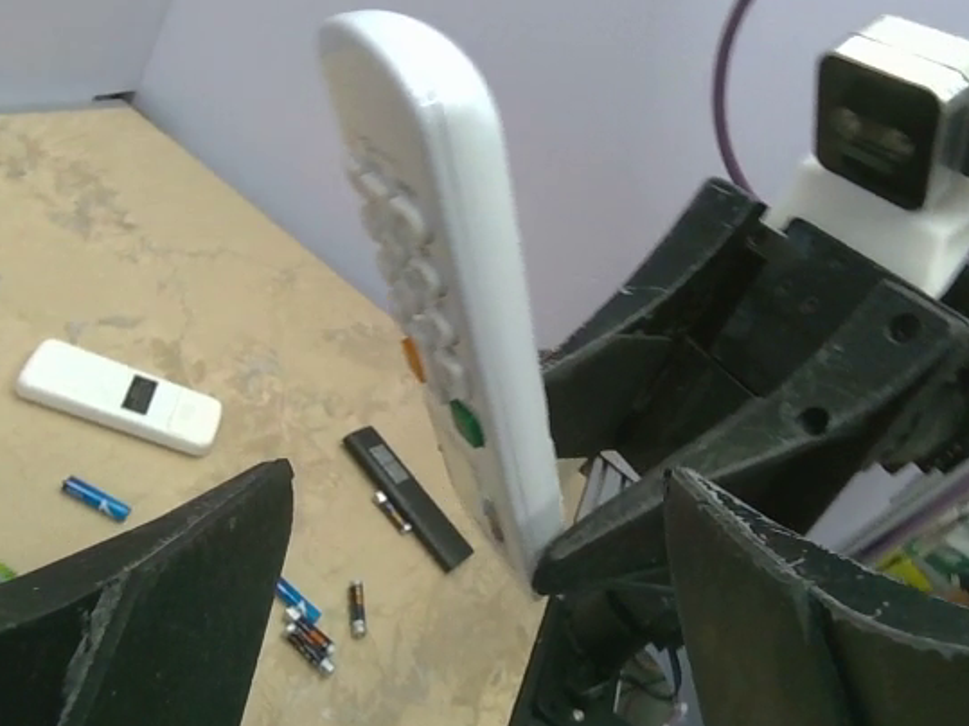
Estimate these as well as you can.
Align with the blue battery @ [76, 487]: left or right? Left, no doubt.
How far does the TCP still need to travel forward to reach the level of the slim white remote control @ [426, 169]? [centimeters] Around 1.3 cm to go.
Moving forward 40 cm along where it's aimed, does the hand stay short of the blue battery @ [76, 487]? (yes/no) no
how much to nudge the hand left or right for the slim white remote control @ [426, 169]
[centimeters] Just about 0.5 cm left.
